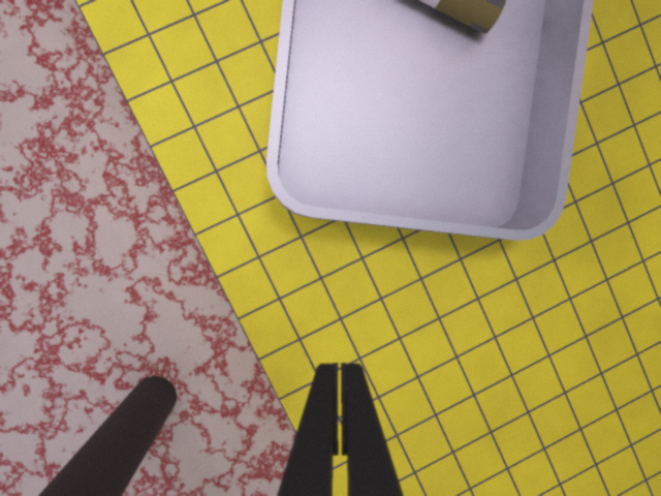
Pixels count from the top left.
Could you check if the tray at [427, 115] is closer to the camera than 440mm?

Yes.

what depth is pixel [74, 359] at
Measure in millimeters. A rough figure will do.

891mm.

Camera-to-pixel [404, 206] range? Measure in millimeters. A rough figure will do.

265mm.

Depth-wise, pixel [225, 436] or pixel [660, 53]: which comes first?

Pixel [660, 53].

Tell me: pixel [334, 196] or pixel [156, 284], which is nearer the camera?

Pixel [334, 196].

